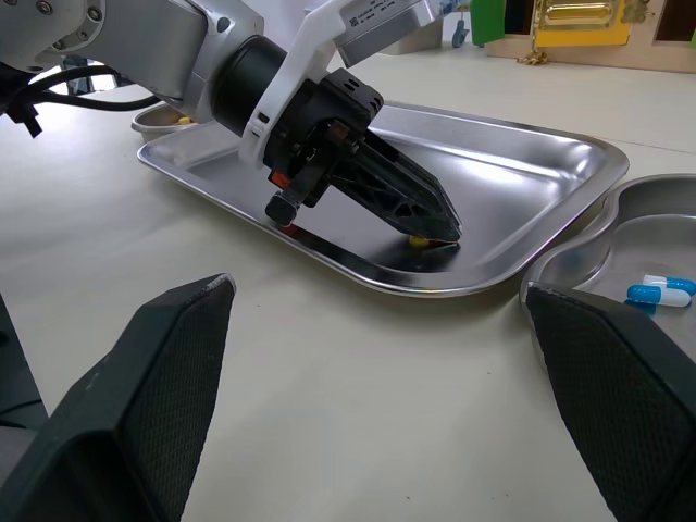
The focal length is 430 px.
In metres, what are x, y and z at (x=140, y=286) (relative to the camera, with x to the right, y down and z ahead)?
(-0.108, 0.012, 0.223)

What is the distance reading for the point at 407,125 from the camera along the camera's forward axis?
0.37 m

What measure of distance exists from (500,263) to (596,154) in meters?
0.14

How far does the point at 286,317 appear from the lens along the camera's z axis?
0.19 meters

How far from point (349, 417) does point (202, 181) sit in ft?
0.67

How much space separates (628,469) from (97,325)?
0.687 feet

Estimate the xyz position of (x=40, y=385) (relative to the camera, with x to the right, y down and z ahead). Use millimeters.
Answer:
(-124, 50, 171)

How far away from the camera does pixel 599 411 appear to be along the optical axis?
74mm

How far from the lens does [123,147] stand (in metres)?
0.42

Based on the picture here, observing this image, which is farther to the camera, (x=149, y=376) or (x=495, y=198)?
(x=495, y=198)

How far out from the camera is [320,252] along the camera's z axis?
20.4 cm

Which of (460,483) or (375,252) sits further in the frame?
(375,252)

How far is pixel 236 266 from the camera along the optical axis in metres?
0.23

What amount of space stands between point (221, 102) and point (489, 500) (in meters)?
0.20

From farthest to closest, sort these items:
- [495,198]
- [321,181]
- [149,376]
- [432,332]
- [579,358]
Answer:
[495,198]
[321,181]
[432,332]
[579,358]
[149,376]

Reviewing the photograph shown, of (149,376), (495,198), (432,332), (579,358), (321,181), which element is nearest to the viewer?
(149,376)

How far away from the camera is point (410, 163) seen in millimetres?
220

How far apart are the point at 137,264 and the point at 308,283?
10.4 cm

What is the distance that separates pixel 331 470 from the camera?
0.13m

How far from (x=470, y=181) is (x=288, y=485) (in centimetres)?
23.2

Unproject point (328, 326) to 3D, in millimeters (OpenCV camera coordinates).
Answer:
(-7, 28, 185)

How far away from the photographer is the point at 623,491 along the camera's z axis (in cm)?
6.8

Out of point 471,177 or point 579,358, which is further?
point 471,177
